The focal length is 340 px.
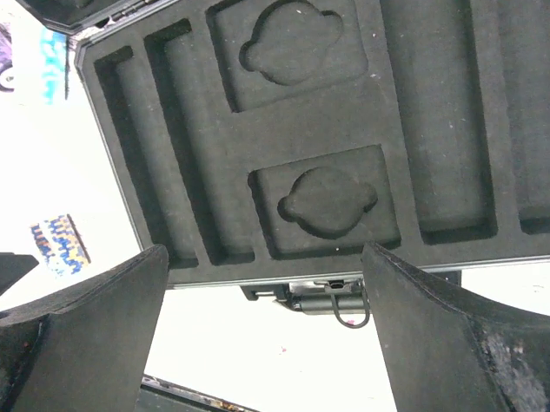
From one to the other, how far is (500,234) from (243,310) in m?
0.238

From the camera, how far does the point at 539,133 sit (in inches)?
6.95

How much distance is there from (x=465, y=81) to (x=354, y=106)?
2.41 inches

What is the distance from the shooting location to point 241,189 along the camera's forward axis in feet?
0.788

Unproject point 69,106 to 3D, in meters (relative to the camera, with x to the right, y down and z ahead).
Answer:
(-0.209, -0.102, 0.345)

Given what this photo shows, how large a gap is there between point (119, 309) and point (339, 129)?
0.154 m

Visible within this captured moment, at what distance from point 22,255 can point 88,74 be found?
0.629ft

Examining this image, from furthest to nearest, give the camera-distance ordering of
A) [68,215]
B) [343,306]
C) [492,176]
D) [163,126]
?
[68,215]
[343,306]
[163,126]
[492,176]

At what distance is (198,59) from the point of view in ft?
0.806

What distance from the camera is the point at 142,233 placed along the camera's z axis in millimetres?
288

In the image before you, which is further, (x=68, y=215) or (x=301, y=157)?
(x=68, y=215)

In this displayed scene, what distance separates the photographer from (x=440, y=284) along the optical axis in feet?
0.308

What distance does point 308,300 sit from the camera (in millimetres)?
283

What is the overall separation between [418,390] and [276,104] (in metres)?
0.172

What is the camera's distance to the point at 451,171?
200 mm

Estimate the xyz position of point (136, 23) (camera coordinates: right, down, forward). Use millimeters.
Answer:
(-95, -126, 234)

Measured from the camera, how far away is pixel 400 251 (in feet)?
0.695

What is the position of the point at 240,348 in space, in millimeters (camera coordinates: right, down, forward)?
(-37, 151, 359)

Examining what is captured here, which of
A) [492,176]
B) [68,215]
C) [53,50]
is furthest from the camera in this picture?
[68,215]

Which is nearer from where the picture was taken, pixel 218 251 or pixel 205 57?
pixel 205 57

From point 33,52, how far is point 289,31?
0.808 feet

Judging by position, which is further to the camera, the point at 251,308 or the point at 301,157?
the point at 251,308

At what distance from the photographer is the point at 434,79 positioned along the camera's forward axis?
0.190 meters
